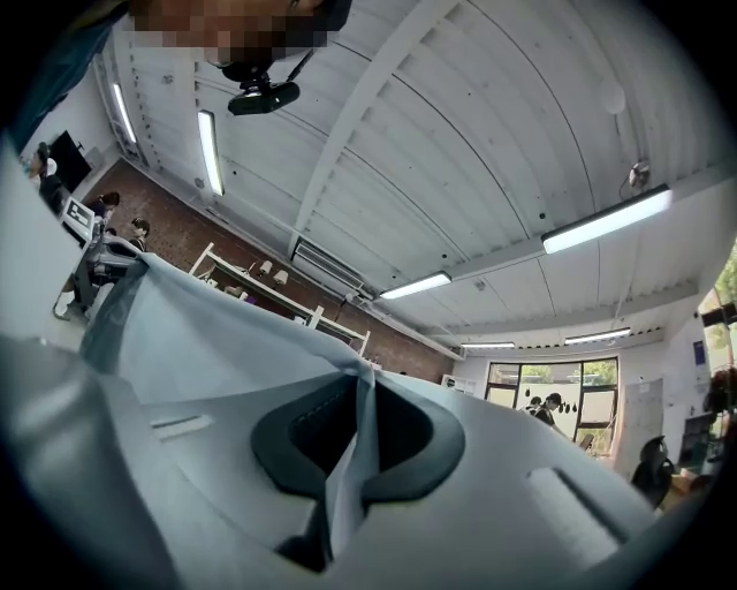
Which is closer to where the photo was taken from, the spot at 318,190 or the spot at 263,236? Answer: spot at 318,190
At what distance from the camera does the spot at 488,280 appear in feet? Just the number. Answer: 6.8
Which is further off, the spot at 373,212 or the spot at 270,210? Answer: spot at 270,210
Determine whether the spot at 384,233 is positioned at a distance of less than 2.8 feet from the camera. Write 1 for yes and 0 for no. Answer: 0
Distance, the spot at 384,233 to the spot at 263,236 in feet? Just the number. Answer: 7.9
